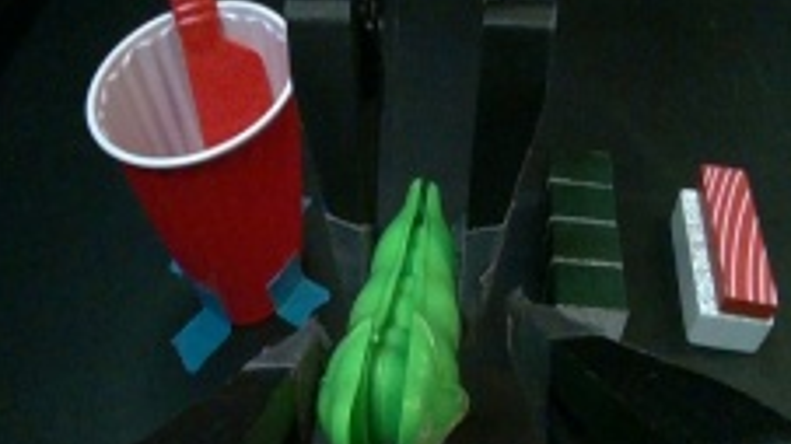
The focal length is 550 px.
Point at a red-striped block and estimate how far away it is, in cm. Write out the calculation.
Location: (743, 277)
Edge pixels: (711, 246), (759, 236)
Size in the image = sqrt((759 - 711)**2 + (246 - 236)**2) = 49 px
Actual size ~ 3.2 cm
Depth = focal length * actual size / size in the image = 550 * 3.2 / 49 = 35.9 cm
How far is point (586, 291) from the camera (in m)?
0.325
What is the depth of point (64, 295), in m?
0.398
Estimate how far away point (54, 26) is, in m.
0.588
